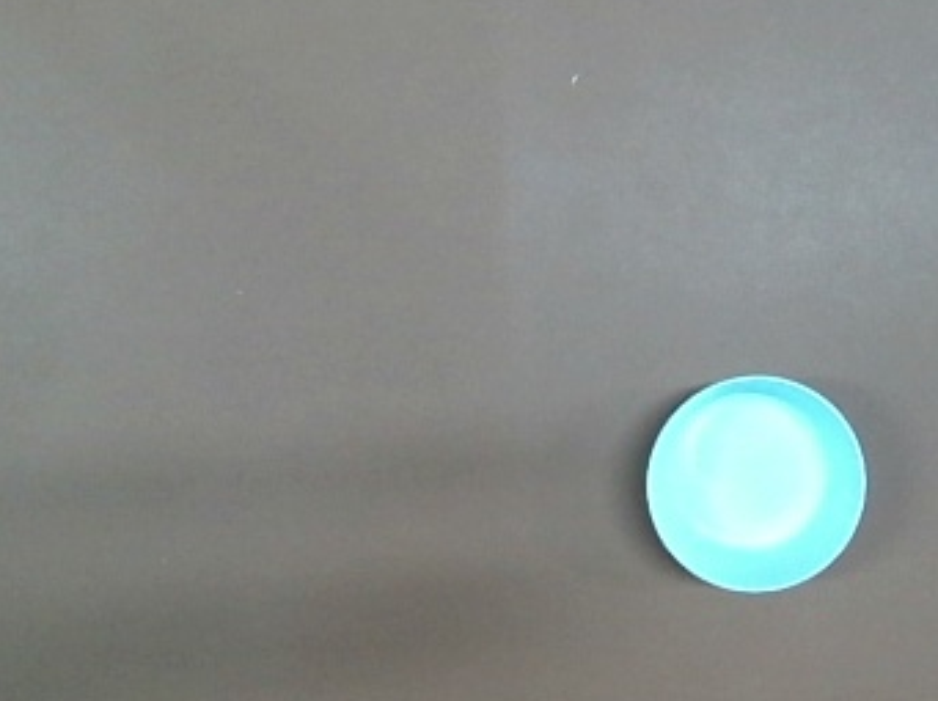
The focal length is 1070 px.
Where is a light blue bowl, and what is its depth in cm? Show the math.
Location: (757, 460)
Edge pixels: (647, 485), (865, 485)
Size in the image = 865 - 647 = 218 px
Real size ≈ 12.1 cm
Distance = focal length · real size / size in the image = 1070 · 12.1 / 218 = 59.4 cm
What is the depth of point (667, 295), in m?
0.61
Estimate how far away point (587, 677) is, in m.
0.63
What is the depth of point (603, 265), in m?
0.61
